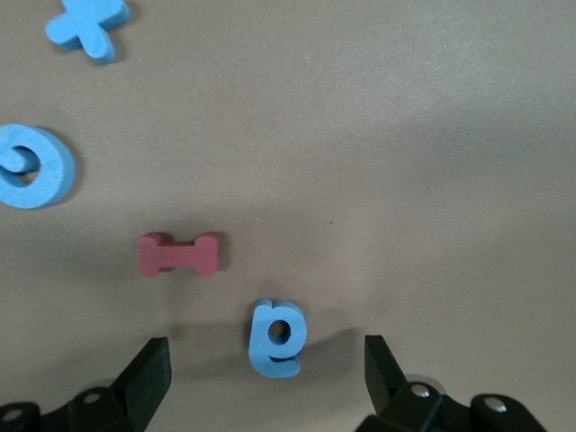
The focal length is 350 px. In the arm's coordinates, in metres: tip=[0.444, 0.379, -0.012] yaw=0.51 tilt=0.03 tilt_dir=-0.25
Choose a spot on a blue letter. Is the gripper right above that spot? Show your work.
Blue letter: at (278, 338)
Going straight down, the gripper lands at: (267, 344)
Error right in the image ~ 0.006 m
Error up in the image ~ 0.007 m
Image right, in the arm's axes = (cos(yaw), sin(yaw)) = (cos(0.51), sin(0.51)) = (0.873, 0.488)
Image up, in the arm's axes = (-sin(yaw), cos(yaw)) = (-0.488, 0.873)
Move = error right * image right + error up * image up = 0.006 * (0.873, 0.488) + 0.007 * (-0.488, 0.873) = (0.002, 0.009) m
Goal = tip + move = (0.444, 0.379) + (0.002, 0.009) = (0.446, 0.388) m
Length of the move = sqrt(0.002**2 + 0.009**2) = 0.009 m
Lined up (within 0.02 m)? 0.009 < 0.02, so yes
